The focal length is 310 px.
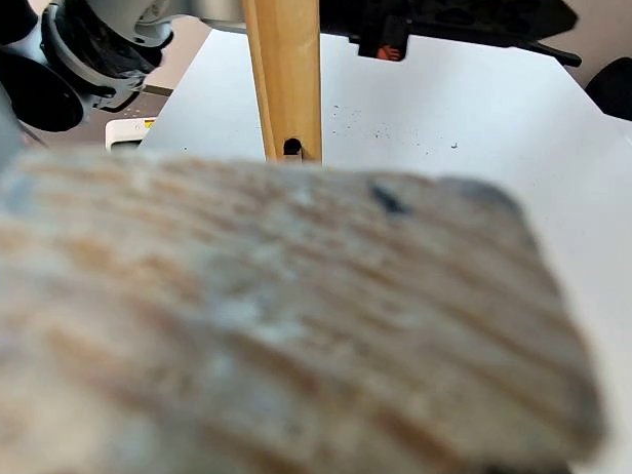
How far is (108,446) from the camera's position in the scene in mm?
109

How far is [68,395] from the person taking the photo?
0.12 metres

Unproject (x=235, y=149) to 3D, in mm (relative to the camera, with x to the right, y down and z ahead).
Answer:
(-98, -106, 385)

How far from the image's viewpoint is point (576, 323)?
30.9 cm

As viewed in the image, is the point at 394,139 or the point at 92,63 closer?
the point at 92,63

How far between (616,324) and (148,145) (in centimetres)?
53.8

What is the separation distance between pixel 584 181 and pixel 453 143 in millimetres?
202

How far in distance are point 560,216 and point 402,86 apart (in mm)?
327

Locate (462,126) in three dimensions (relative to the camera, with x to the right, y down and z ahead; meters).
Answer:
(0.234, -0.176, 0.514)

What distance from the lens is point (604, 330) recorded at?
309 millimetres

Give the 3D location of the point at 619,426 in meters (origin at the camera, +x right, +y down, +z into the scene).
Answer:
(0.253, 0.158, 0.250)

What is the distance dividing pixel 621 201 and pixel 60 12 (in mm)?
679

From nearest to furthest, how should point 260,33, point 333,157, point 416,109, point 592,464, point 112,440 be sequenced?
point 112,440 → point 260,33 → point 592,464 → point 333,157 → point 416,109

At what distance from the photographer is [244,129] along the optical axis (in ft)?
1.35

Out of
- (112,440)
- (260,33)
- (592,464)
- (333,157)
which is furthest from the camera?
(333,157)

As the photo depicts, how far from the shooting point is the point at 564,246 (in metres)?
0.38

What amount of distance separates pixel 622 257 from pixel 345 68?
49.4cm

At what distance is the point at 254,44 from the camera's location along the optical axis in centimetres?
14.2

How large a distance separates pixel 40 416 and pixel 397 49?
0.23 m

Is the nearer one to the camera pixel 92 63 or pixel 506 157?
pixel 92 63

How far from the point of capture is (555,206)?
0.42 m

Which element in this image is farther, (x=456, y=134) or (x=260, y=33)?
(x=456, y=134)

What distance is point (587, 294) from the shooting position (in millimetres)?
335
